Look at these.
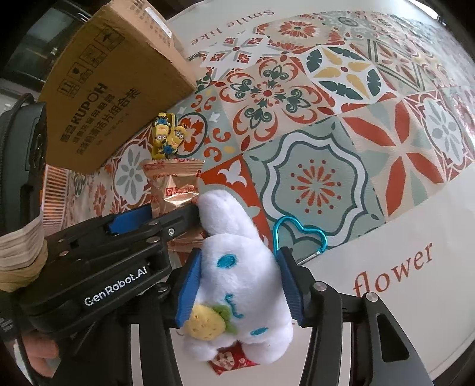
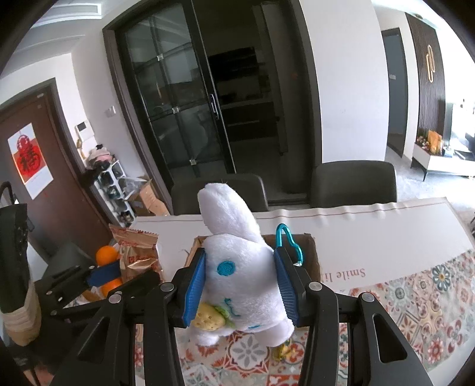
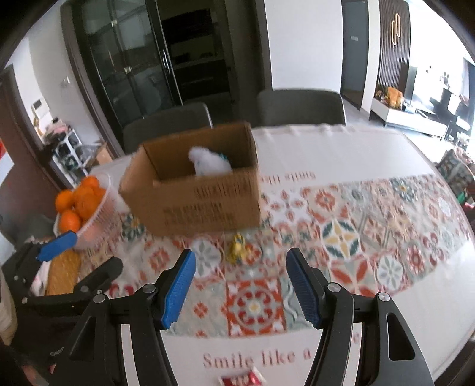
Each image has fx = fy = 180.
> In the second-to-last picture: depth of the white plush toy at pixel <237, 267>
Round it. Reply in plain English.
From the lens, the white plush toy at pixel <237, 267> is about 10 centimetres away.
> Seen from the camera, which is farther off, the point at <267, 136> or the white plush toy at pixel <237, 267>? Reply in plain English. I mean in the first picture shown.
Of the point at <267, 136> and the white plush toy at pixel <237, 267>, the more distant from the viewpoint is the point at <267, 136>.
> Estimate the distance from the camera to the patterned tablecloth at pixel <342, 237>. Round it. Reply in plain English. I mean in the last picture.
Seen from the camera, the patterned tablecloth at pixel <342, 237> lies at a depth of 32 centimetres.
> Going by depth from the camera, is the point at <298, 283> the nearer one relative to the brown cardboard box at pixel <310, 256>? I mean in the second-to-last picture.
yep
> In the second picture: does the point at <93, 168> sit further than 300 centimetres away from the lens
nope
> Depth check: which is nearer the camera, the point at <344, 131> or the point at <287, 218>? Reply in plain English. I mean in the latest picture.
Of the point at <344, 131> and the point at <287, 218>, the one in front from the camera's view is the point at <287, 218>.
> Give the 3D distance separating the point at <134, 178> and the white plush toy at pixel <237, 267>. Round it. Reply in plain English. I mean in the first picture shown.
The distance from the point at <134, 178> to the white plush toy at pixel <237, 267> is 17 centimetres.
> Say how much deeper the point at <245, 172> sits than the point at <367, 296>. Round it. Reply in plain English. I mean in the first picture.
Relative to the point at <367, 296>, the point at <245, 172> is further back by 9 centimetres.
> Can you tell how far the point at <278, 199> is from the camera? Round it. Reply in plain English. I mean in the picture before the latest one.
The range from the camera to the point at <278, 199> is 183 centimetres.
